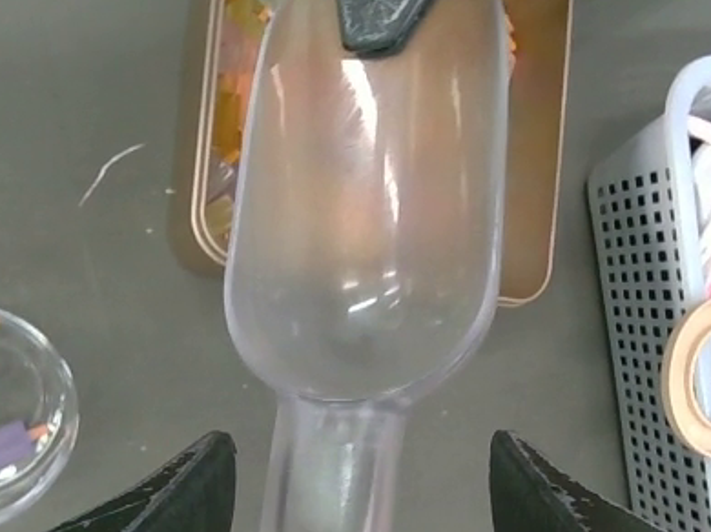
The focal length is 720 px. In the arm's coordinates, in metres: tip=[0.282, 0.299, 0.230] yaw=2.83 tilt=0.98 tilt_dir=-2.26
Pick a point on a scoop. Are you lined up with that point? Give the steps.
Scoop: at (365, 221)
Spot straight below the gripper: (363, 450)
Error right in the picture ≈ 0.003 m
Error up in the picture ≈ 0.049 m
Picture right, in the arm's axes = (cos(yaw), sin(yaw)) = (cos(2.83), sin(2.83)) = (-0.952, 0.307)
Picture up, in the arm's axes = (-sin(yaw), cos(yaw)) = (-0.307, -0.952)
Move = error right * picture right + error up * picture up = 0.003 * (-0.952, 0.307) + 0.049 * (-0.307, -0.952) = (-0.018, -0.046) m
Target = tip + move = (0.282, 0.299) + (-0.018, -0.046) = (0.264, 0.253) m
Distance to move = sqrt((-0.018)^2 + (-0.046)^2) = 0.049 m
Lined up (within 0.02 m)? 0.049 >= 0.02, so no
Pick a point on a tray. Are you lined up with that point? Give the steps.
Tray: at (536, 150)
Spot straight below the gripper: (363, 450)
Error right in the picture ≈ 0.193 m
Error up in the picture ≈ 0.135 m
Picture right, in the arm's axes = (cos(yaw), sin(yaw)) = (cos(2.83), sin(2.83)) = (-0.952, 0.307)
Picture up, in the arm's axes = (-sin(yaw), cos(yaw)) = (-0.307, -0.952)
Move = error right * picture right + error up * picture up = 0.193 * (-0.952, 0.307) + 0.135 * (-0.307, -0.952) = (-0.225, -0.069) m
Target = tip + move = (0.282, 0.299) + (-0.225, -0.069) = (0.057, 0.230) m
Distance to move = sqrt((-0.225)^2 + (-0.069)^2) = 0.235 m
Lined up (within 0.02 m)? 0.235 >= 0.02, so no
